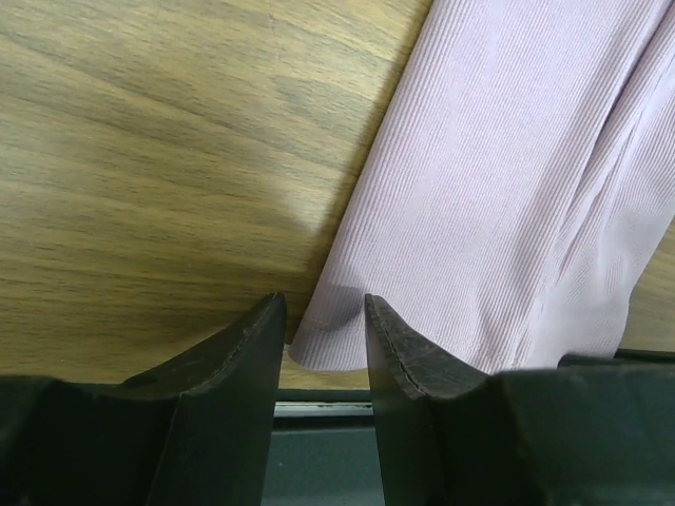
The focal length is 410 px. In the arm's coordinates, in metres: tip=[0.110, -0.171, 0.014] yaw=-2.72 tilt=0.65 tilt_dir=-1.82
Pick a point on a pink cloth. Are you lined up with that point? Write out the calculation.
Pink cloth: pixel (512, 210)
Where the gripper would land if lowered vertically: (318, 297)
Gap right in the picture ~ 0.091 m
Gap up in the picture ~ 0.023 m
Picture right, in the arm's axes = (cos(yaw), sin(yaw)) = (cos(-2.72), sin(-2.72)) = (-0.912, -0.409)
Picture up, in the arm's axes = (-sin(yaw), cos(yaw)) = (0.409, -0.912)
Move = gap right * picture right + gap up * picture up = 0.091 * (-0.912, -0.409) + 0.023 * (0.409, -0.912) = (-0.074, -0.058) m
Goal = tip + move = (0.110, -0.171) + (-0.074, -0.058) = (0.036, -0.229) m
Length of the move = sqrt((-0.074)**2 + (-0.058)**2) = 0.094 m
Lined up (within 0.02 m)? 0.094 >= 0.02, so no
